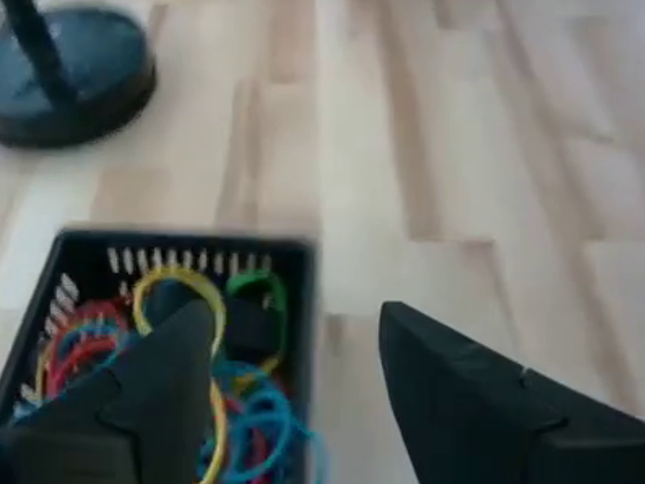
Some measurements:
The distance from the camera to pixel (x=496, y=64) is 14.4 in.
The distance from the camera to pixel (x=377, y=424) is 9.1 in.
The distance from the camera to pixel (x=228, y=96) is 13.5 in.
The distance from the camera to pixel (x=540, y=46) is 14.9 in.
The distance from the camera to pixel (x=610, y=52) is 14.8 in.
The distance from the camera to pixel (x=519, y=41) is 15.0 in.
